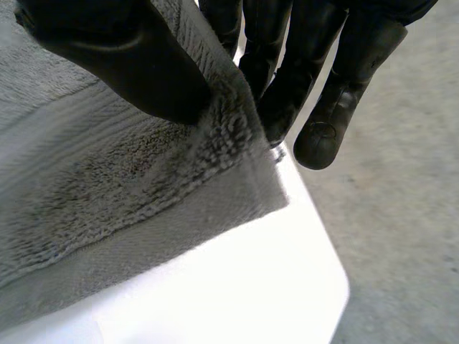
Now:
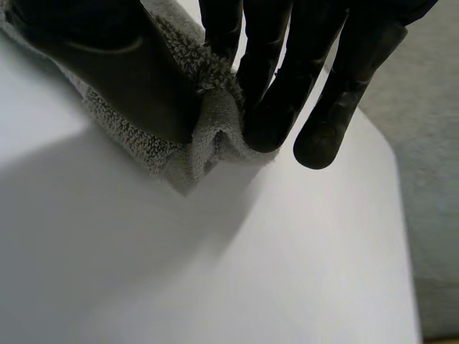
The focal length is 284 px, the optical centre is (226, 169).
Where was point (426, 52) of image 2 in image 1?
[394, 223]
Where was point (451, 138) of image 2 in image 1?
[401, 301]
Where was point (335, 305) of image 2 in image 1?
out of view
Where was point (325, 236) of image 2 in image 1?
out of view
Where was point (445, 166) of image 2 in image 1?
[392, 323]
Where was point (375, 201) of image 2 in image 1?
out of view
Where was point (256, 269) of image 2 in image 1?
out of view
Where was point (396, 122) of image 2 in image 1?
[360, 267]
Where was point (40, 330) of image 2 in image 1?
out of view
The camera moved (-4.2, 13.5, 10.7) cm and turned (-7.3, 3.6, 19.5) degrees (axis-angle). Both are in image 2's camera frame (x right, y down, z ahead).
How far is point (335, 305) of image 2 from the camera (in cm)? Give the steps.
Match in image 1: out of view, so can't triangulate
Depth ~ 21.0 cm
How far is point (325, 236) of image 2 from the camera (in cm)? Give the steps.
Match in image 1: out of view, so can't triangulate
Depth ~ 24.5 cm
